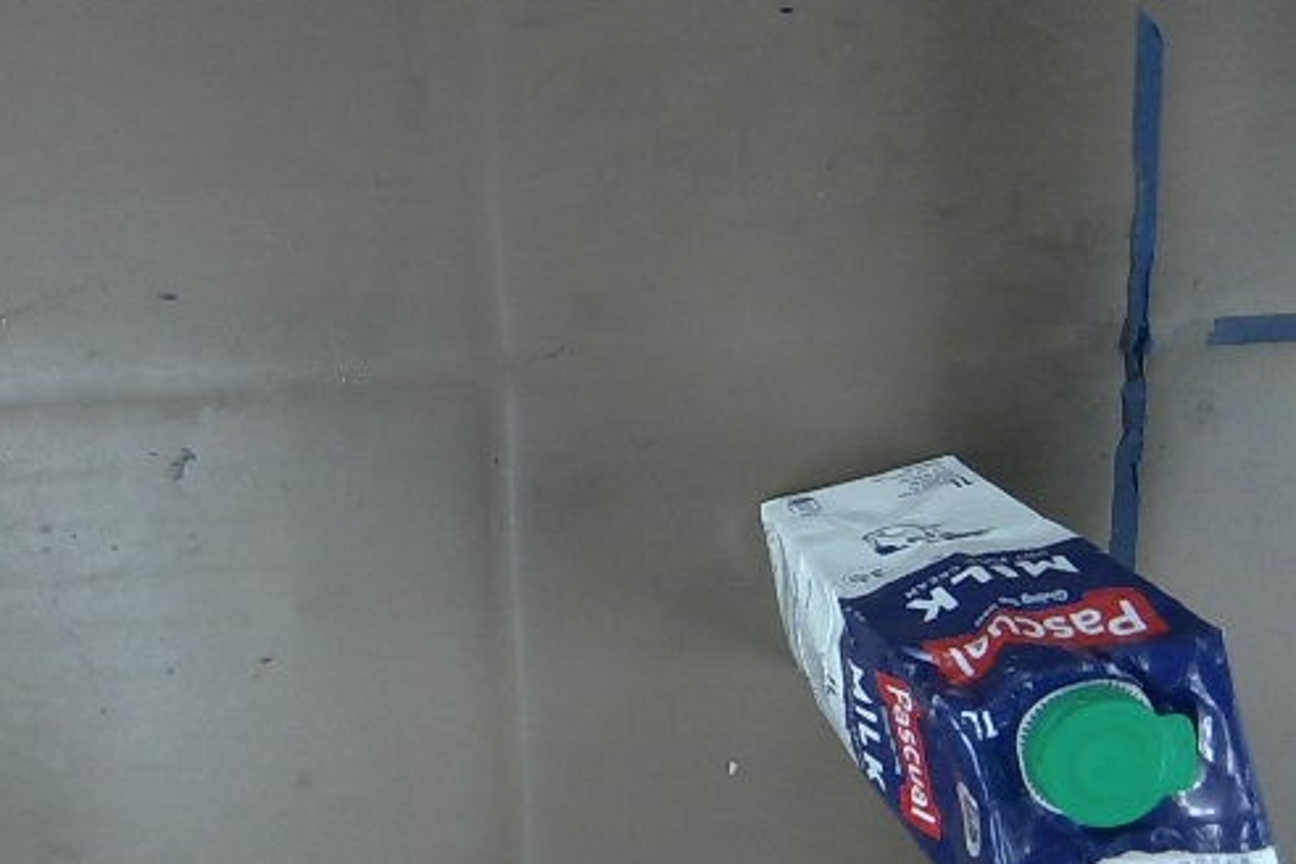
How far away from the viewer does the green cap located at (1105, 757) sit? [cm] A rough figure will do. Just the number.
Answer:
28
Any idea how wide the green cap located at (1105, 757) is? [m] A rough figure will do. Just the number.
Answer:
0.04
